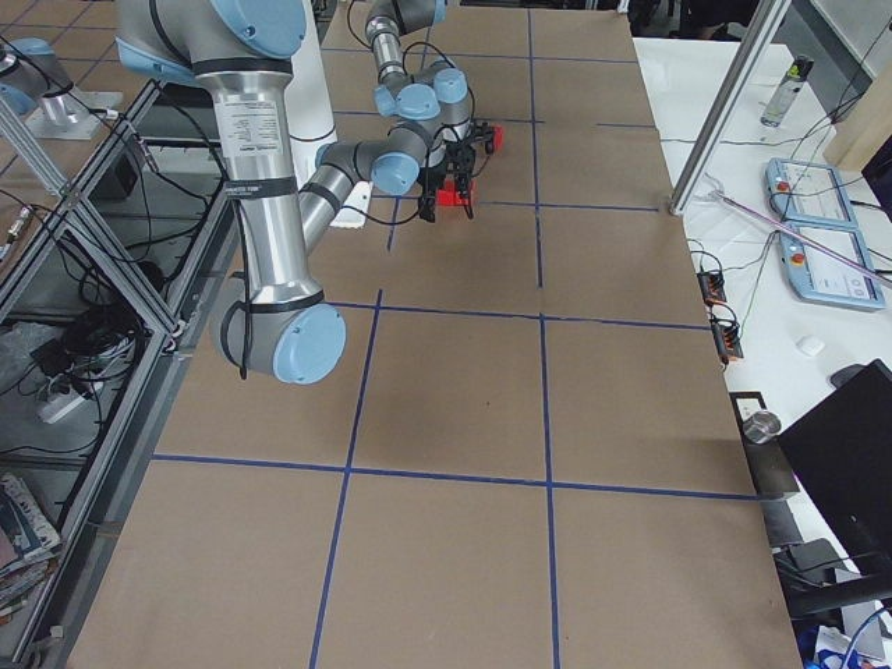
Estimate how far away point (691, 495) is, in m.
0.995
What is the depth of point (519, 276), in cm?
131.0
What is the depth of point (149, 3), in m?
0.602
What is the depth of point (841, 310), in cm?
138.6
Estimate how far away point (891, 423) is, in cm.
75.6
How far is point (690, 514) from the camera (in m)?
0.974
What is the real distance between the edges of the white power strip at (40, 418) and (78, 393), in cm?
14.9
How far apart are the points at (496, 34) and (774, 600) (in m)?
2.036
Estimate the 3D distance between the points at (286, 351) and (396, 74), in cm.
91.3
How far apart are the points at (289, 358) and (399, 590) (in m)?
0.487
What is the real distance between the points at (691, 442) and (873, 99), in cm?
131.7
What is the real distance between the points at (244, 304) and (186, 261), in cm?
185.5
